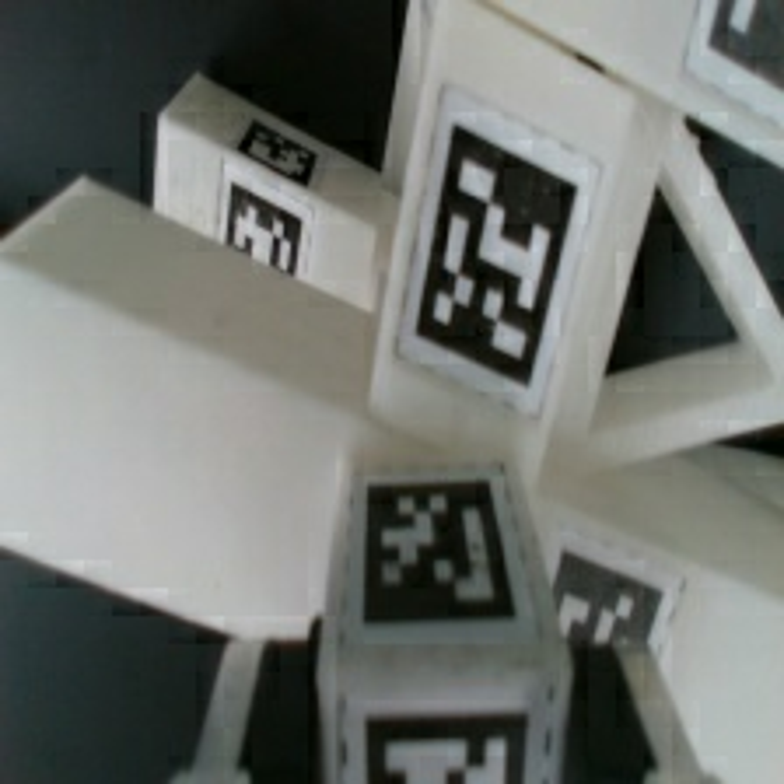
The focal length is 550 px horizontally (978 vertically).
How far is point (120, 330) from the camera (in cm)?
8.8
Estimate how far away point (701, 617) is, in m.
0.101
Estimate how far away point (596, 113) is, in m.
0.080
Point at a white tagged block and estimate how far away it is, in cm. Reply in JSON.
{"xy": [442, 656], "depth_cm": 6.3}
